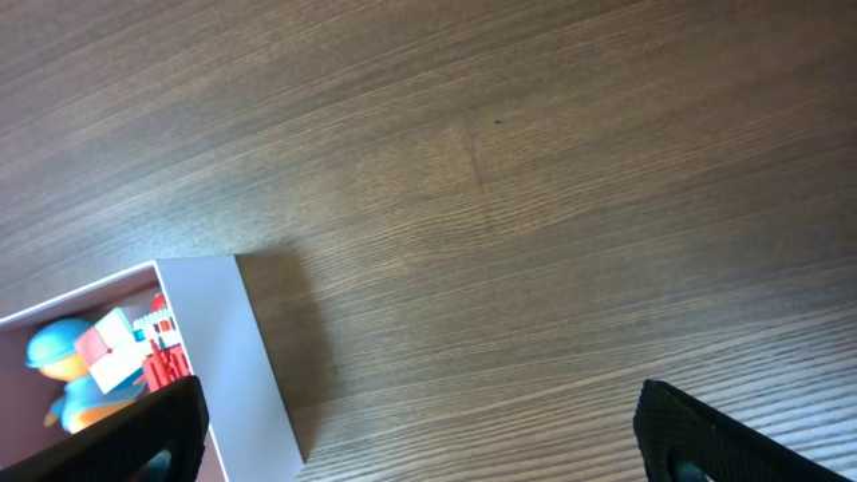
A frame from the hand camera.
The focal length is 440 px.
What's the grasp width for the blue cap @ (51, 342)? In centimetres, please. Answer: The blue cap @ (51, 342): about 3.0 cm.
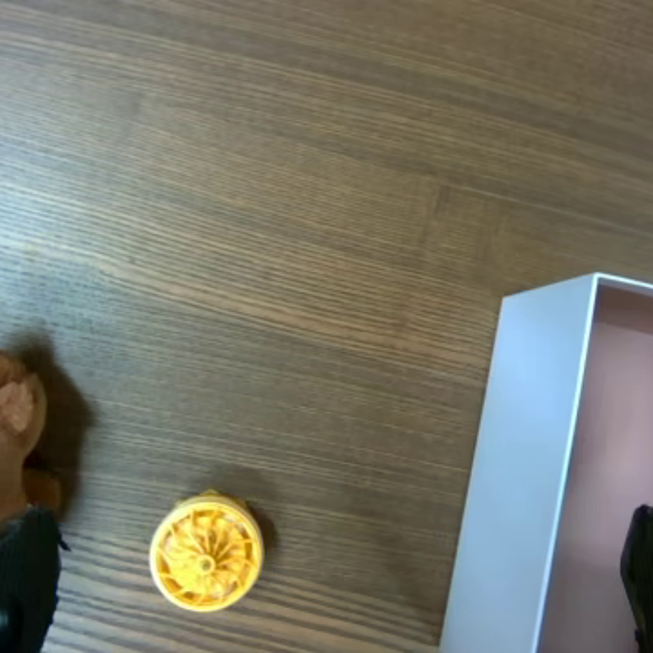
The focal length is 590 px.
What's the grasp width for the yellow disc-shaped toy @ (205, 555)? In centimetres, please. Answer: The yellow disc-shaped toy @ (205, 555): about 5.2 cm.
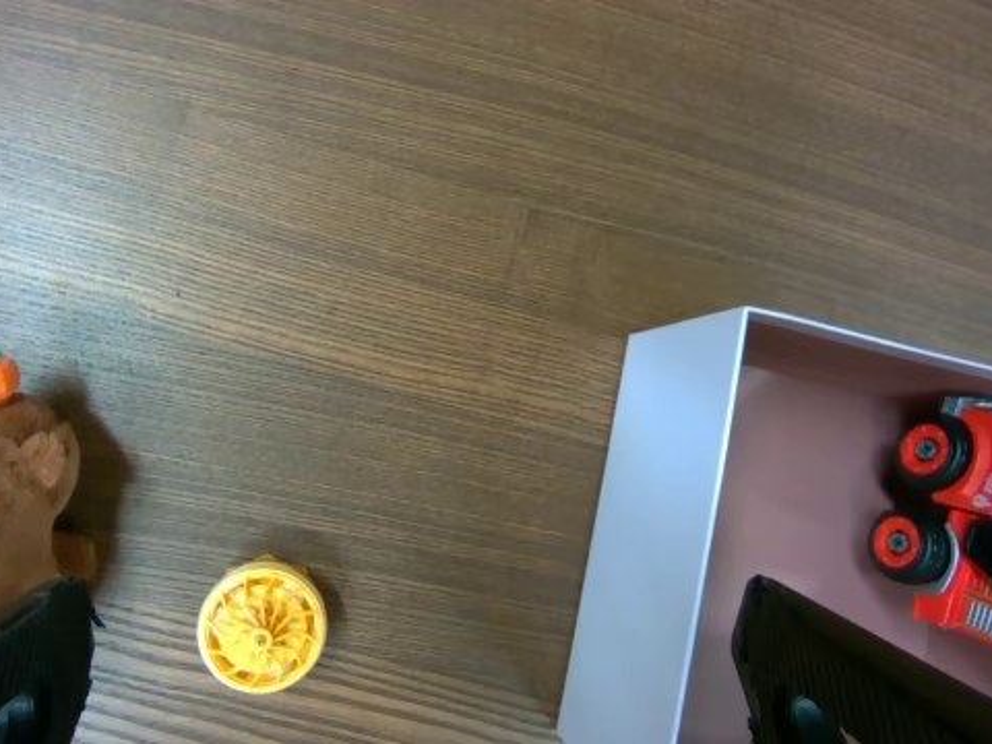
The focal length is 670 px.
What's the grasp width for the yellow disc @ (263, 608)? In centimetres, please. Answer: The yellow disc @ (263, 608): about 5.2 cm.
